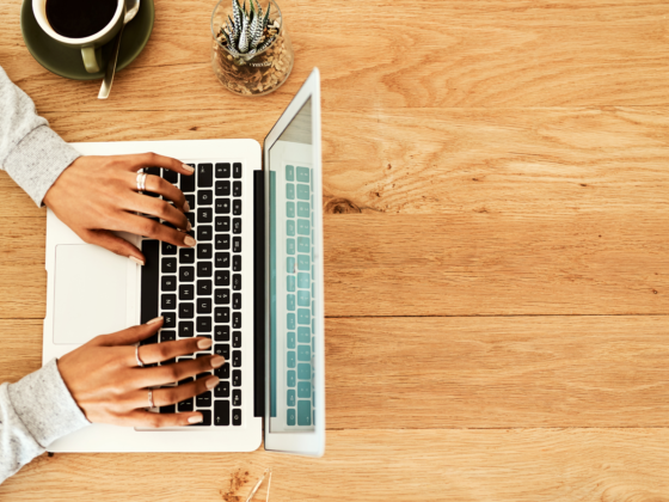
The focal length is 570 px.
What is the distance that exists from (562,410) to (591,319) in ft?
0.47

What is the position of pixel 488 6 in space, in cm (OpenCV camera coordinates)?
(24, -38, 89)

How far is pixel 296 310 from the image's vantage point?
2.49 ft

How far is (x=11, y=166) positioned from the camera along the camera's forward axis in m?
0.83

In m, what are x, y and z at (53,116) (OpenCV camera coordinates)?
(-0.43, -0.20, 0.87)

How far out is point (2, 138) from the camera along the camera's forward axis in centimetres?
82

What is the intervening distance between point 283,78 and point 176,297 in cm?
36

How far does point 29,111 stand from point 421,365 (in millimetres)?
681

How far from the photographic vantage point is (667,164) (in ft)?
2.88

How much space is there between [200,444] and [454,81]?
654mm

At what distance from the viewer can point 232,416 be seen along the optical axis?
80cm

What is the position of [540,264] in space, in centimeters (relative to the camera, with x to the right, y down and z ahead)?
(31, 2, 86)

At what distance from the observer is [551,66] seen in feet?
2.90

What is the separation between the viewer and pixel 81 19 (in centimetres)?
81

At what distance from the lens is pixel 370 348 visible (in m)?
0.85

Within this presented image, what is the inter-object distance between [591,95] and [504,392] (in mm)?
477

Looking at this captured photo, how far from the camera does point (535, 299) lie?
0.85 meters

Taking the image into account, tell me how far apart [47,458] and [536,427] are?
707mm
